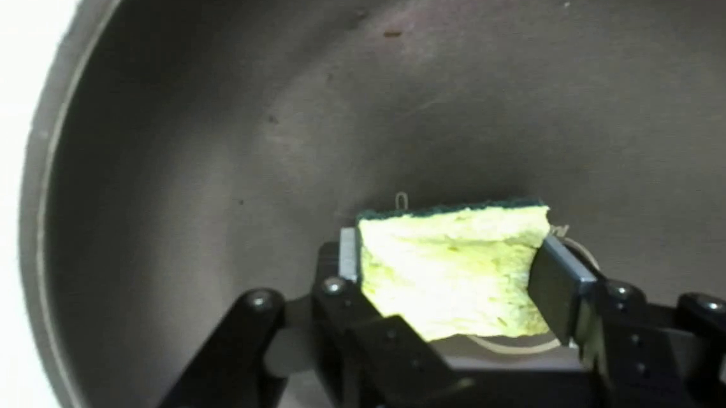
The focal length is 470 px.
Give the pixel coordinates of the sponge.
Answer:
(456, 276)

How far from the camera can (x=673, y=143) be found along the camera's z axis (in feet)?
0.513

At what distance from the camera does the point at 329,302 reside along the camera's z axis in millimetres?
116

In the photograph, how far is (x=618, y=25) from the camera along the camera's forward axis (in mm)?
142

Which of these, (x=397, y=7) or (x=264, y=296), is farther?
(x=397, y=7)

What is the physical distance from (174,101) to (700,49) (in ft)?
0.531

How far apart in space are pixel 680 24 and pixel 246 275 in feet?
0.564

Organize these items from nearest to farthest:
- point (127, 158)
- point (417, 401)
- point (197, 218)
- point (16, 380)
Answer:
point (417, 401) → point (127, 158) → point (197, 218) → point (16, 380)

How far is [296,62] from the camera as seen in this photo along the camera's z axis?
152 mm

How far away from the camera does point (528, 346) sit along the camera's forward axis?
0.636 ft

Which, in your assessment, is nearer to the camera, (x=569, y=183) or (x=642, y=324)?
(x=642, y=324)

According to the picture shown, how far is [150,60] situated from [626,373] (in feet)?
0.434

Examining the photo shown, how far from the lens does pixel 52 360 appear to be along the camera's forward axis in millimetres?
140

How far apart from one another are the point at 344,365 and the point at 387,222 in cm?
6.0

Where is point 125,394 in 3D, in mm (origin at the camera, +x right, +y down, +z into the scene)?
(-84, 67, 164)

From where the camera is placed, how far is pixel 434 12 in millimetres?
143

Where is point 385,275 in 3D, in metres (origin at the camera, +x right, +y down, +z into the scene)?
(0.007, 0.024, 0.159)

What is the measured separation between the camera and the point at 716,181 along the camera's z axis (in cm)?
16.1
